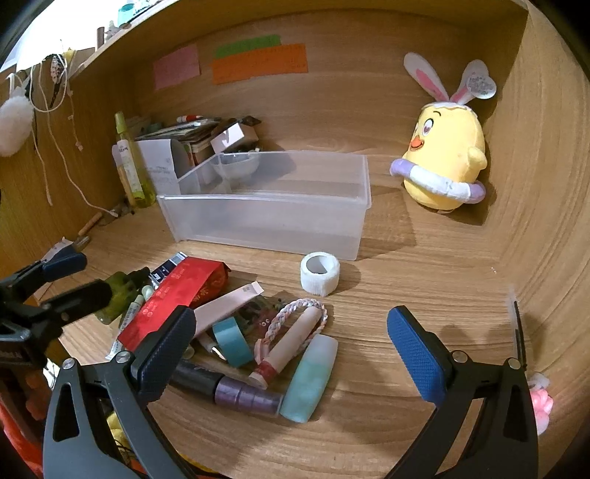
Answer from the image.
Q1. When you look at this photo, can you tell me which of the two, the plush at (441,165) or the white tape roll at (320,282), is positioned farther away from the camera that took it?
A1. The plush

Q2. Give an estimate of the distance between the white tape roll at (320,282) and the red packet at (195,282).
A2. 11.7 cm

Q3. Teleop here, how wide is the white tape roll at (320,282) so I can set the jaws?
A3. 3.6 cm

